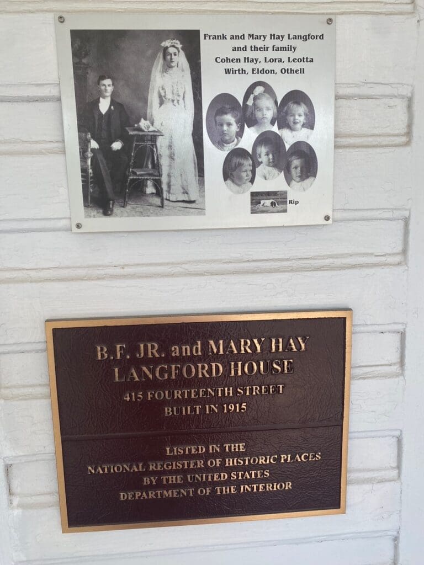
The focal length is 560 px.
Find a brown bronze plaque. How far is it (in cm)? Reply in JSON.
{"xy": [199, 419], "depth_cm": 83.0}
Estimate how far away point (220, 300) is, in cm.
81.3
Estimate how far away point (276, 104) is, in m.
0.766
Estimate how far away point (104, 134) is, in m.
0.754
